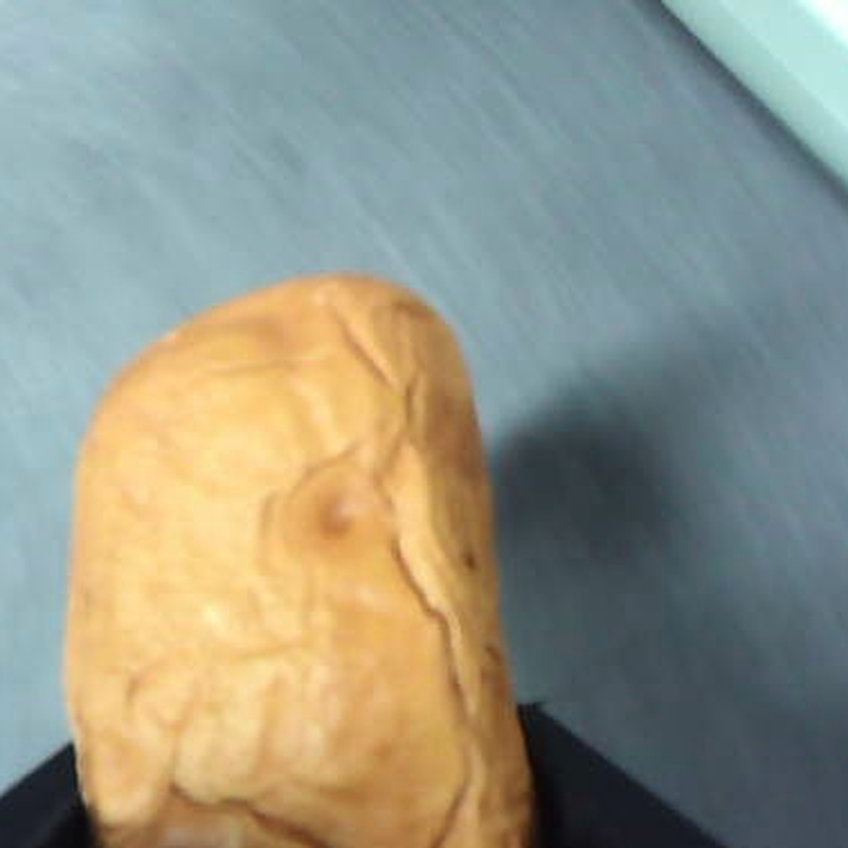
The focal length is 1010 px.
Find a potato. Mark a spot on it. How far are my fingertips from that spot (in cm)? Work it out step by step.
Where the fingertips would meet: at (327, 743), depth ≈ 12.3 cm
Potato: at (302, 664), depth ≈ 9.1 cm
Forward = object depth − fingertip depth = 9.1 − 12.3 = -3.2 cm
Right of the fingertips ≈ -0.3 cm
Down from the fingertips ≈ -1.5 cm
Straight-line distance = √(forward² + right² + down²) = √((-3.2)² + (-0.3)² + (-1.5)²) = 3.5 cm
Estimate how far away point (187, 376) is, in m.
0.105
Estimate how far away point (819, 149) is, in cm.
16.3
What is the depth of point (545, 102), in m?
0.207
